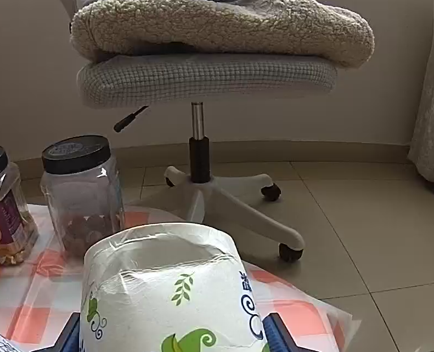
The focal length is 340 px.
Measured from the camera, the office chair near column 205, row 70 is 50 cm away.
Pixel column 137, row 255 lies at roughly 9 cm from the camera.
Pixel column 138, row 128 is at a depth of 133 cm.
The nearer to the camera, of pixel column 322, row 202 and pixel column 193, row 176, is pixel column 193, row 176.
The scene depth at pixel column 267, row 164 is 140 cm.
The estimated depth of pixel column 223, row 162 from the camera is 141 cm.
